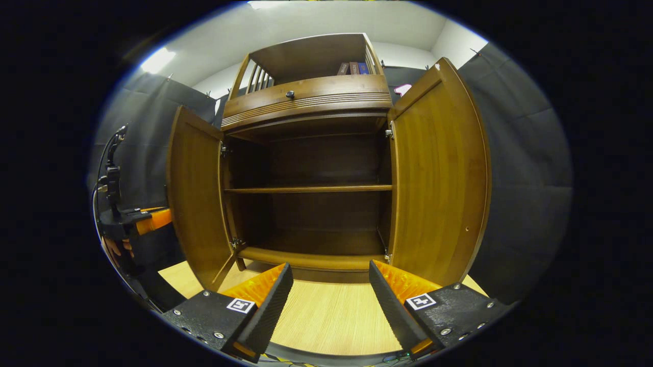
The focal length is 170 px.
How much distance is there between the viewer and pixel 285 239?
68.1cm

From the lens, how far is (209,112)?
3.317ft

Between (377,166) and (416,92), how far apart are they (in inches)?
20.58

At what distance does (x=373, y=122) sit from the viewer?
1.501 feet

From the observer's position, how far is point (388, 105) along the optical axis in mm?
373

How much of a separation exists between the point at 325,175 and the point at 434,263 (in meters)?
0.64

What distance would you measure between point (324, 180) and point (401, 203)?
46.0 centimetres

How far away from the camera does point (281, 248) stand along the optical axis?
0.58 metres

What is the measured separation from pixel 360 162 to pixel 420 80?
0.56 metres

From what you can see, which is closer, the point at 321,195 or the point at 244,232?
the point at 244,232

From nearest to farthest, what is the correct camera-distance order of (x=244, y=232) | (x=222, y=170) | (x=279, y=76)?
(x=222, y=170), (x=244, y=232), (x=279, y=76)

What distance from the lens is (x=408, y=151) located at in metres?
0.30

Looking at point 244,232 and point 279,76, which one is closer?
point 244,232

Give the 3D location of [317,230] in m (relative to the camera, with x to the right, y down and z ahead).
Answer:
(-0.054, 0.249, 0.804)

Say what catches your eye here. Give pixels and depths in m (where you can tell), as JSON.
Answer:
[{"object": "shoe cabinet", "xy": [311, 153], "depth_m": 0.773}, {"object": "pale wooden worktop", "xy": [326, 316]}, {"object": "small knob", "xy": [290, 94], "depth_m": 0.394}]

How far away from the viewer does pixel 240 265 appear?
0.51m

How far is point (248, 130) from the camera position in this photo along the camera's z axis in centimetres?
46.0

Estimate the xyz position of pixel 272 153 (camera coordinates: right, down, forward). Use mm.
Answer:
(-291, -202, 807)
